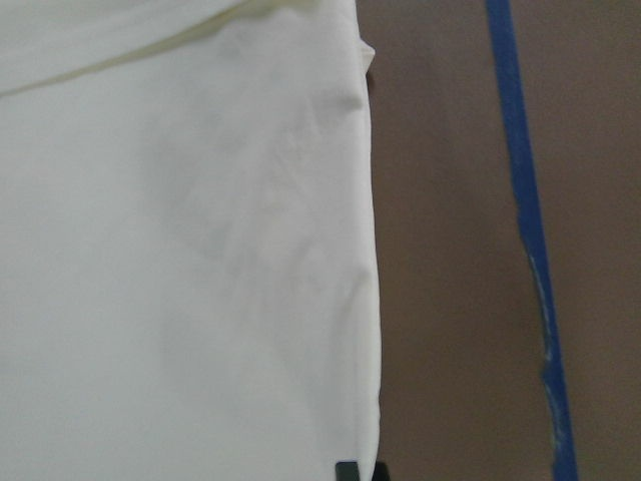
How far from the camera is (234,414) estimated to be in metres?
0.22

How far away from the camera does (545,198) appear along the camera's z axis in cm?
20.3

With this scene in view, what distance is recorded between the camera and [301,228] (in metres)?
0.22

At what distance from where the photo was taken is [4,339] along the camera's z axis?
0.24 m

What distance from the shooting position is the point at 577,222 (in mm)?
201

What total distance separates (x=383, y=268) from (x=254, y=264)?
2.41 inches

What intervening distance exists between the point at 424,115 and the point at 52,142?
0.19m

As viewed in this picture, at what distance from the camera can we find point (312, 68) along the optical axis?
0.726ft

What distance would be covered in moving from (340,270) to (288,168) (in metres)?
0.06

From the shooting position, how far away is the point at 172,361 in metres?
0.23

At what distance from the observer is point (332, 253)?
0.21m

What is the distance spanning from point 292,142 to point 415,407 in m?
0.14

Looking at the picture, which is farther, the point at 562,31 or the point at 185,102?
the point at 185,102

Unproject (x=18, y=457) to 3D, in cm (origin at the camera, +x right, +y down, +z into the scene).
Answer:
(-15.9, 11.5, 24.1)

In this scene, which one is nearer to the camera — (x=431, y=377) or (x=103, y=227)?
(x=431, y=377)

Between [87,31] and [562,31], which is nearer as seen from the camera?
[562,31]

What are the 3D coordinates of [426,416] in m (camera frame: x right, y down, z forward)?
(0.047, 0.080, 0.210)

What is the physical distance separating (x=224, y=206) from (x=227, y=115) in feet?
0.15

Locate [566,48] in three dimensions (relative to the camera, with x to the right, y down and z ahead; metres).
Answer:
(0.108, -0.084, 0.203)

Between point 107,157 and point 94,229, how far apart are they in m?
0.04

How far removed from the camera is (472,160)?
0.686ft
